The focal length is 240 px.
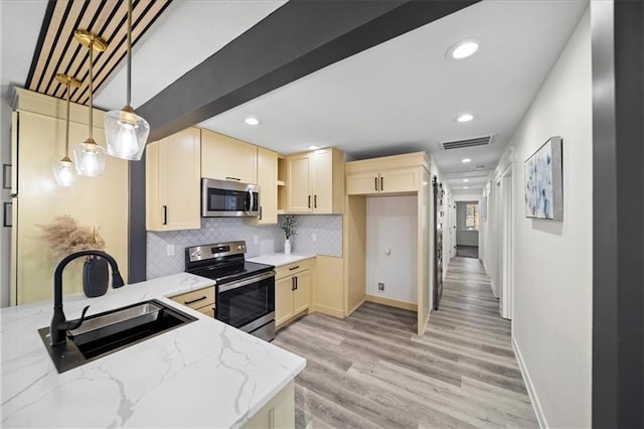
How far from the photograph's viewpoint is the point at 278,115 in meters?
2.24

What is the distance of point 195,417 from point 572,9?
7.14ft

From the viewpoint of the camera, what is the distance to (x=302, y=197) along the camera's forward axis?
142 inches

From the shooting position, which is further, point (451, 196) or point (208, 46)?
point (451, 196)

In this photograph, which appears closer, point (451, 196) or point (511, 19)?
point (511, 19)

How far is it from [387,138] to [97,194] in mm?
2949

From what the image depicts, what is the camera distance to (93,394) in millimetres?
848

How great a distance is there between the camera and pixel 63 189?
6.08 feet

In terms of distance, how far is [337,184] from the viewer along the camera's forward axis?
11.3 ft

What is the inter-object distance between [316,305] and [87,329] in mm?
2778

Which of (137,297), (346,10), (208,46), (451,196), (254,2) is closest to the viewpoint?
(346,10)

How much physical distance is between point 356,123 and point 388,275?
8.76ft

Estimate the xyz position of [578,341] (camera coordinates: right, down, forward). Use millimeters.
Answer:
(1280, 636, 1211)

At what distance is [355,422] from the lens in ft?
5.85

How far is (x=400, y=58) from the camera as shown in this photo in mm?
1419

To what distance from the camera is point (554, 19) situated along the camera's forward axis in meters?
1.13

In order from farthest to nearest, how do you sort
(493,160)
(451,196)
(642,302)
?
(451,196) > (493,160) > (642,302)

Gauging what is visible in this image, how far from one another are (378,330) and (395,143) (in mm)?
2462

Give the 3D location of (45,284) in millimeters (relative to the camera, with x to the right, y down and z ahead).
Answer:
(-2032, 515, 1782)

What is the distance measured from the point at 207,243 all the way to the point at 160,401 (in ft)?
7.55

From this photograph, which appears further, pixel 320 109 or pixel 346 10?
pixel 320 109

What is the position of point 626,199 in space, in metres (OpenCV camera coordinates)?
(0.78, -0.04, 0.62)

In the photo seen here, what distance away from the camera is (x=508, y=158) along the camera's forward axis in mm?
2979
